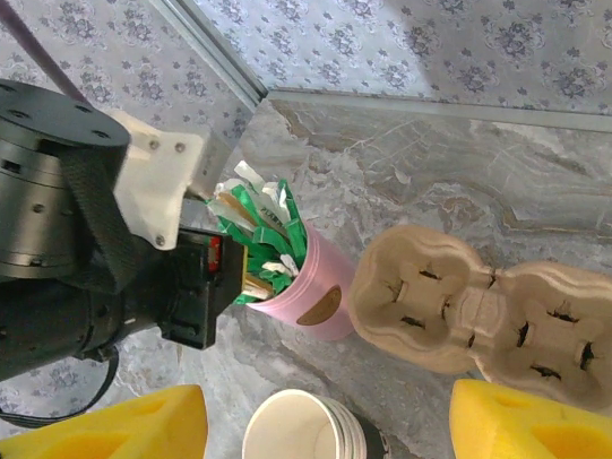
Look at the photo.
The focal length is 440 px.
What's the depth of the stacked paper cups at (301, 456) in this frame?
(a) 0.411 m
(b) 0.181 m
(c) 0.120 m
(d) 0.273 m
(a)

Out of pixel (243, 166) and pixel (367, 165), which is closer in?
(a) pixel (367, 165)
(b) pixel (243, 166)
(b)

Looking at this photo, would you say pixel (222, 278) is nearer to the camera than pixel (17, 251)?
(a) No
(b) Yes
(a)

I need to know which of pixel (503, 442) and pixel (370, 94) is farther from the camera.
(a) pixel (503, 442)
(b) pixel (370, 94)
(b)

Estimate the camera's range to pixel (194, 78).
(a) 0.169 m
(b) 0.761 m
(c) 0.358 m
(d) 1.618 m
(b)

